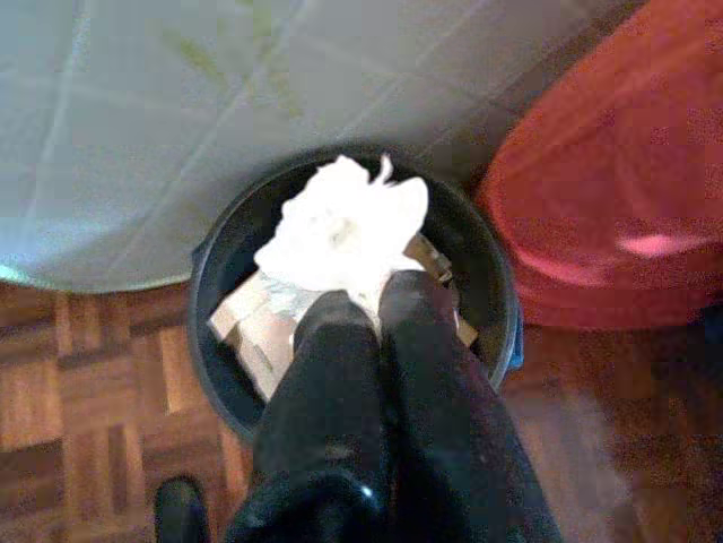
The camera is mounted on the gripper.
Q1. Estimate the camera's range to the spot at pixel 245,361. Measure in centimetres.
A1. 39.8cm

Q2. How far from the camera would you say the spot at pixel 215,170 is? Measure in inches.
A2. 16.5in

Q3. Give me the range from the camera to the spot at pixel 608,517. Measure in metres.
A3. 0.611m

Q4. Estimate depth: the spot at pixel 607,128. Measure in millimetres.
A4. 230mm

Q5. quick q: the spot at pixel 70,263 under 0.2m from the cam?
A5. nope

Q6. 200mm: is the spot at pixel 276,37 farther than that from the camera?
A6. yep

